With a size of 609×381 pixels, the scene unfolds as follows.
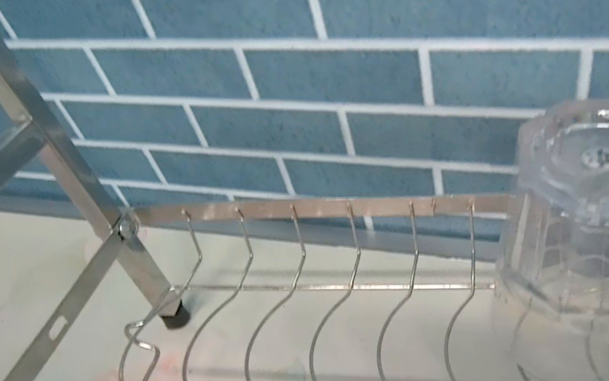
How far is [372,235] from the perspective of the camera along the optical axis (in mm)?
376

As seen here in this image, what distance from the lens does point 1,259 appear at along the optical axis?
1.550 ft

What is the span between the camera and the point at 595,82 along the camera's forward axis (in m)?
0.26

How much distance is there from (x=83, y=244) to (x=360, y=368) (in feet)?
0.90

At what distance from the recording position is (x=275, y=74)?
1.152 feet

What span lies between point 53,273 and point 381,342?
28.0 centimetres

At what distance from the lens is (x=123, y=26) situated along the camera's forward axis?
38.4 cm

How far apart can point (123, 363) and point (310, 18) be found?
0.779 feet

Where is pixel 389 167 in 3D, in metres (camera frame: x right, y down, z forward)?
(0.064, -0.014, 0.358)

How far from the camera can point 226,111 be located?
39.2cm

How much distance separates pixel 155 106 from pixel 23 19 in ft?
0.33

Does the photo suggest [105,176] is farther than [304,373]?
Yes

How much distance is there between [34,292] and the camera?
0.43 m

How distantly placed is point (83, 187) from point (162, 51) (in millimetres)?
132

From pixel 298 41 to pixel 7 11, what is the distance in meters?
0.22

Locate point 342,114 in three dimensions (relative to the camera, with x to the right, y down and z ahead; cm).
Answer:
(3.0, -4.7, 34.6)

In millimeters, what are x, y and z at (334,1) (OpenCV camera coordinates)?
(21, -100, 300)

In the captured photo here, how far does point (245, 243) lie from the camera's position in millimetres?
403

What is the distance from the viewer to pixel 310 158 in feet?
1.26
